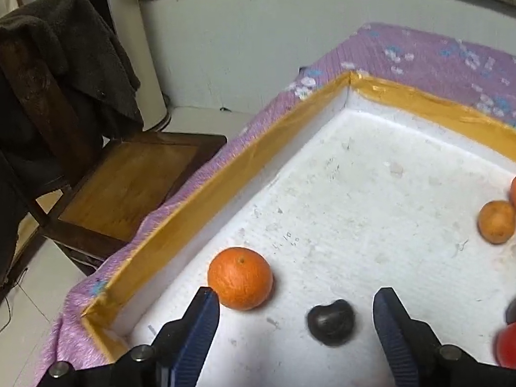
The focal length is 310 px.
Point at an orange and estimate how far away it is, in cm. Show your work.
Pixel: (240, 278)
Edge pixels: (221, 250), (261, 306)
Size in pixels = sqrt((261 - 221)^2 + (306 - 250)^2) = 69 px
Real size ≈ 3.5 cm
Distance = focal length * real size / size in pixels = 310 * 3.5 / 69 = 15.7 cm
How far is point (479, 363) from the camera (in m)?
0.067
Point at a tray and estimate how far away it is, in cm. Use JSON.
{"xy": [220, 180], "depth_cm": 18.1}
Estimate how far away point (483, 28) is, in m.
0.908
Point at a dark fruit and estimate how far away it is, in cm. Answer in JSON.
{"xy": [331, 323], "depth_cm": 14.1}
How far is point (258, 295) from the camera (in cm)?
15.1
